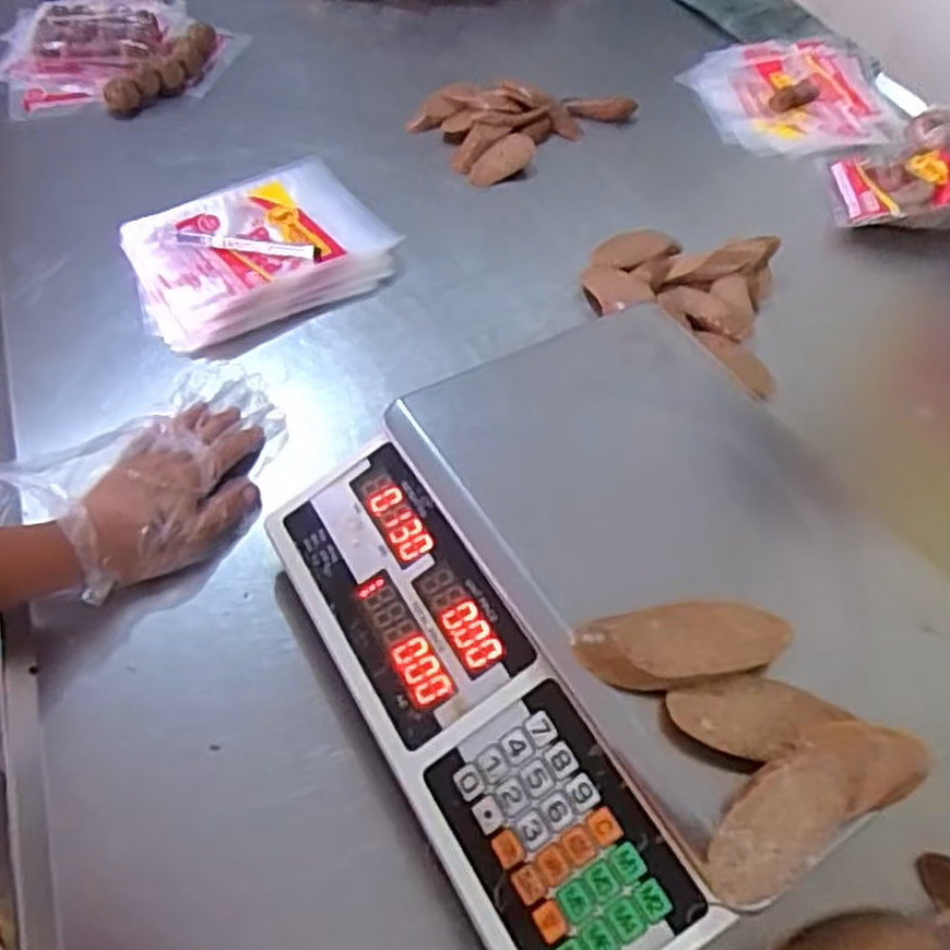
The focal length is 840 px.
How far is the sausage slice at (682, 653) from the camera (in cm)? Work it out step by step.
Edges: (581, 665), (784, 620)
True size: about 10.8 cm
Apparent size = sqrt((784 - 581)^2 + (665 - 620)^2) = 208 px
Distance = focal length * true size / apparent size = 840 * 10.8 / 208 = 43.6 cm
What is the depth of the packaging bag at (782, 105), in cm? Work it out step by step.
Edges: (678, 76), (901, 128)
True size: about 28.5 cm
Apparent size = sqrt((901 - 678)^2 + (128 - 76)^2) = 229 px
Distance = focal length * true size / apparent size = 840 * 28.5 / 229 = 104.5 cm
